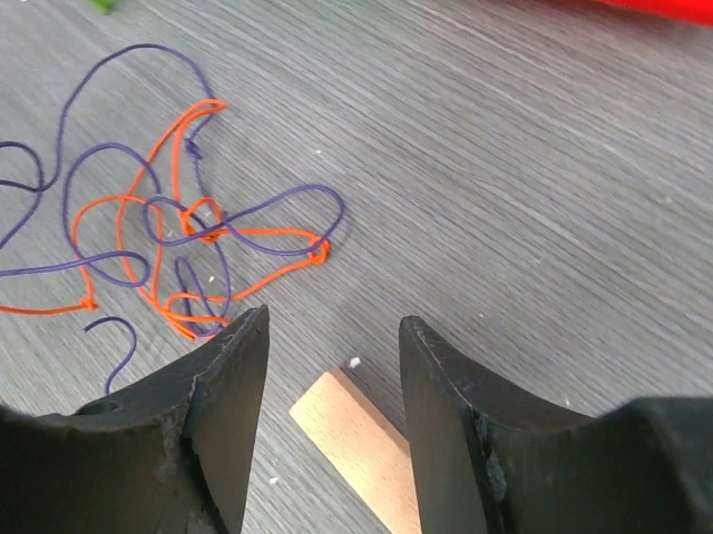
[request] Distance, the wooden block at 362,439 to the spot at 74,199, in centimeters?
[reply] I get 20.6 cm.
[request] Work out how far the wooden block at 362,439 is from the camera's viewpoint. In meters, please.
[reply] Somewhere near 0.182 m.
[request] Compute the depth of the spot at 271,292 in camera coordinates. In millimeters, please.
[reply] It's 218 mm away.
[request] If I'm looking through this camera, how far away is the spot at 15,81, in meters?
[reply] That's 0.291 m.
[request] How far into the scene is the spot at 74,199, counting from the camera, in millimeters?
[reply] The spot at 74,199 sits about 262 mm away.
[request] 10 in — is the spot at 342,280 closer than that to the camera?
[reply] yes
